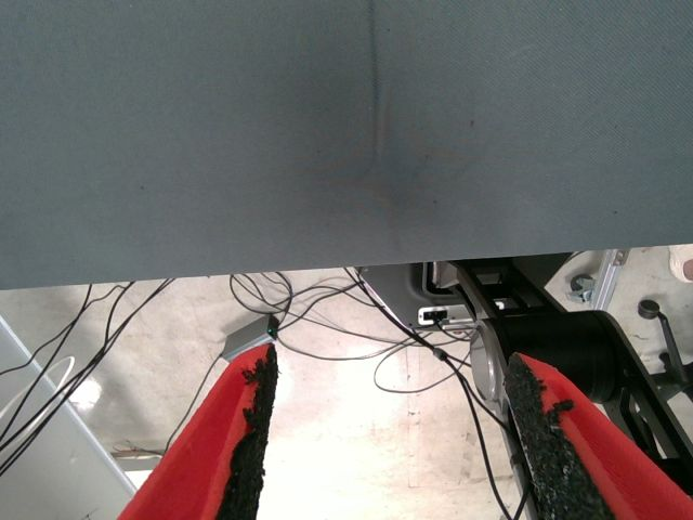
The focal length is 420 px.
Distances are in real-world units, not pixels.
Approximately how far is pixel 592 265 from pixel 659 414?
0.999 meters

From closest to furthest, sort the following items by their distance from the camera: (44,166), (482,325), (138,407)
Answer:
1. (44,166)
2. (482,325)
3. (138,407)

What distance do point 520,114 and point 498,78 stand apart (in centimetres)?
2.2

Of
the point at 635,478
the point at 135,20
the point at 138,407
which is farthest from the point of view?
the point at 138,407

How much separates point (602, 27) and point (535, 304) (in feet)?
1.902

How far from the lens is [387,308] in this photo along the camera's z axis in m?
1.079

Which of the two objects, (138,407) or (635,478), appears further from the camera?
(138,407)

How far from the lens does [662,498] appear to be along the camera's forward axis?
64 mm

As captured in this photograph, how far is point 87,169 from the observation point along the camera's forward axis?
21.5 cm

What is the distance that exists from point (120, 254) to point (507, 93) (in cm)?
22.8

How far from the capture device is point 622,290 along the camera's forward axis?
145.3cm

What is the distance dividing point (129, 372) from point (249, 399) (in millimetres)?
1821

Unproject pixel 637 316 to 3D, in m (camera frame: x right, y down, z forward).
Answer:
(1.041, 0.193, 1.531)

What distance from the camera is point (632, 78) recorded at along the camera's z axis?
0.199 meters

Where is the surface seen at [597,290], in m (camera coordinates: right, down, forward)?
(0.771, 0.084, 1.323)

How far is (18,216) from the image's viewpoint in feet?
0.750

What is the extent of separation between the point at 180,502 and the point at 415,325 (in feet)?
3.385

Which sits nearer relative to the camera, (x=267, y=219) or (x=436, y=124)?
(x=436, y=124)

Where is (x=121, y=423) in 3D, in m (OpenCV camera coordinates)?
(-1.017, 0.696, 1.827)

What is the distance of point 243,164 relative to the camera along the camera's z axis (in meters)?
0.216

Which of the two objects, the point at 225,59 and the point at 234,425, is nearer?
the point at 234,425

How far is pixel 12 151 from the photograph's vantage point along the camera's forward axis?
208mm

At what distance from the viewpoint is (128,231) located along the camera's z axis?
236 millimetres
